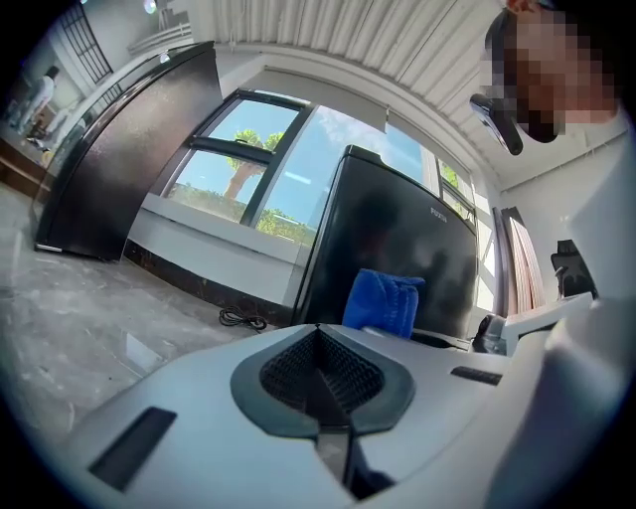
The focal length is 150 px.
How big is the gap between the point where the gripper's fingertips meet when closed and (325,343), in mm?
19

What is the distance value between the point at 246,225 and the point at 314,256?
2.782ft

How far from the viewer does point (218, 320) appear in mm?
455

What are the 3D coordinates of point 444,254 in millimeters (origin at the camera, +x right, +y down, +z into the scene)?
(247, 5, 238)

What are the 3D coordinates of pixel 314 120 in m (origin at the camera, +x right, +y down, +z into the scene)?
(-0.020, -1.319, 1.231)

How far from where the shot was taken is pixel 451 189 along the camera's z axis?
5.046 feet

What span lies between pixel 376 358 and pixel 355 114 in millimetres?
1970

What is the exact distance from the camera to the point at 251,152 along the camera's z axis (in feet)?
3.428

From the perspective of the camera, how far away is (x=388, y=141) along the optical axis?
1382 mm

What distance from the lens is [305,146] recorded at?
1164 millimetres

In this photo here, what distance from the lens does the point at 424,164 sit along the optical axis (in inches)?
59.21

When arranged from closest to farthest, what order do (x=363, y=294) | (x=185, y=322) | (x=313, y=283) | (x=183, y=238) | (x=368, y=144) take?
1. (x=363, y=294)
2. (x=313, y=283)
3. (x=185, y=322)
4. (x=183, y=238)
5. (x=368, y=144)

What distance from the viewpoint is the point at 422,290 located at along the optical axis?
0.705 ft

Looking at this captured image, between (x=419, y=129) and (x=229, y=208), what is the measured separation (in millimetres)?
2555

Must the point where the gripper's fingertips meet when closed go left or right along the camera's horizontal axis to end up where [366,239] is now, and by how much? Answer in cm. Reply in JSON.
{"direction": "right", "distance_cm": 6.3}

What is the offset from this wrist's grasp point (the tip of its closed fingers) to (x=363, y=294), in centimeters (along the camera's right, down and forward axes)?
(3.9, -1.0, 3.5)

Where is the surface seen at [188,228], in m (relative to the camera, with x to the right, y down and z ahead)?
(-0.629, -0.115, 0.601)

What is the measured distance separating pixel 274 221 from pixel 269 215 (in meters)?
0.058

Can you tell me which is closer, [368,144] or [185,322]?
[185,322]

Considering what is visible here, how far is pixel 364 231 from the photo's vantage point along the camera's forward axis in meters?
0.209

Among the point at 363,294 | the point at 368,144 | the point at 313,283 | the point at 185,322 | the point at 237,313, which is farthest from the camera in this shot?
the point at 368,144

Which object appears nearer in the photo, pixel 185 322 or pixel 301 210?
pixel 185 322

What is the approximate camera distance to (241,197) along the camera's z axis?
3.393 ft

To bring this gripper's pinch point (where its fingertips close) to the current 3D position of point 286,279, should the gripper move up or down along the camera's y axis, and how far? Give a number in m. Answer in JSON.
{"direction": "down", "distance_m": 0.076}

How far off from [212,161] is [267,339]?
1.520 m

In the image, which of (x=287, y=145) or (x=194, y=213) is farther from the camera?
(x=287, y=145)

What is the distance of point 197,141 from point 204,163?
25.7 cm
